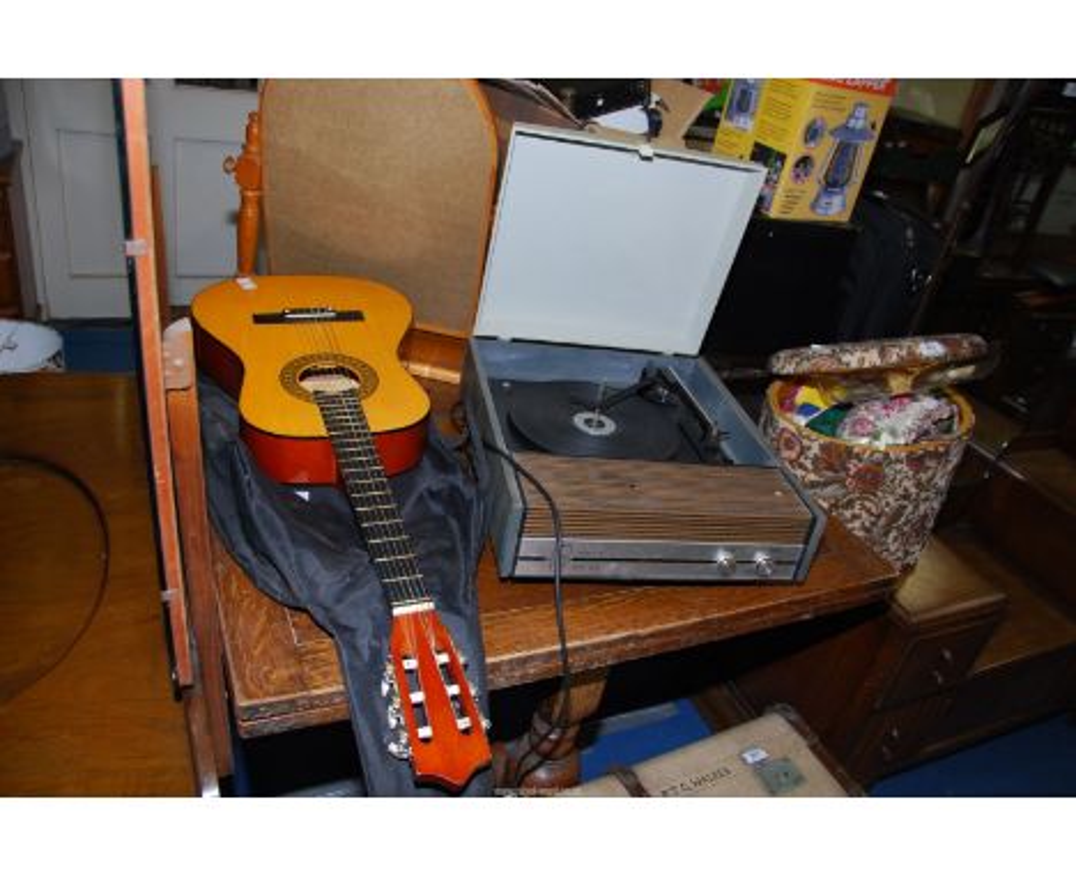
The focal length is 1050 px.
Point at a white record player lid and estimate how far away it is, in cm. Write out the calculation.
Location: (612, 242)
Edge pixels: (486, 265), (748, 217)
Apparent span = sqrt((748 - 486)^2 + (265 - 217)^2) = 266 px
Real span ≈ 41.1 cm
Distance from the camera = focal length * real span / apparent span = 1050 * 41.1 / 266 = 162.2 cm
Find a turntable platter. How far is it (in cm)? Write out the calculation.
Location: (589, 421)
Edge pixels: (509, 405), (679, 440)
Apparent span = sqrt((679 - 509)^2 + (440 - 405)^2) = 174 px
Real span ≈ 24.6 cm
Distance from the camera = focal length * real span / apparent span = 1050 * 24.6 / 174 = 148.4 cm
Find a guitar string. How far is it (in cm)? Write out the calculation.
Location: (382, 486)
Edge pixels: (309, 320), (479, 729)
Apparent span = sqrt((479 - 309)^2 + (729 - 320)^2) = 443 px
Real span ≈ 53.8 cm
Distance from the camera = focal length * real span / apparent span = 1050 * 53.8 / 443 = 127.5 cm
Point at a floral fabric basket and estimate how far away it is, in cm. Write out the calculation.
Location: (865, 465)
Edge pixels: (870, 343), (884, 557)
Apparent span = sqrt((884 - 870)^2 + (557 - 343)^2) = 214 px
Real span ≈ 31.6 cm
Distance from the camera = focal length * real span / apparent span = 1050 * 31.6 / 214 = 155.0 cm
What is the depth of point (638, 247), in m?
1.64
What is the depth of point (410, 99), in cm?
150.7
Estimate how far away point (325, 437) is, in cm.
127.8
